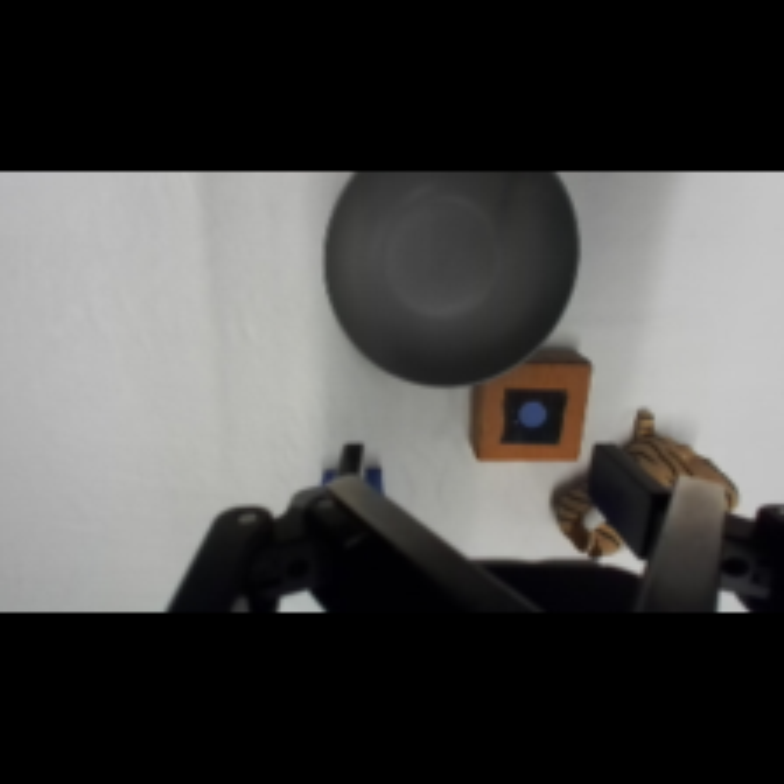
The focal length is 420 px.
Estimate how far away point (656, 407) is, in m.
0.393
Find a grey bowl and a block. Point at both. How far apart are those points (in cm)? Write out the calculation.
Grey bowl: pixel (439, 278), depth ≈ 35.8 cm
Block: pixel (533, 411), depth ≈ 35.7 cm
Offset across the image ≈ 13.8 cm
Depth offset = 35.8 − 35.7 = 0.1 cm
Straight-line distance = √(offset across the image² + depth offset²) = √(13.8² + 0.1²) = 13.8 cm
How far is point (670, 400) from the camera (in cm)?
39.1
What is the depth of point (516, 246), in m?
0.341
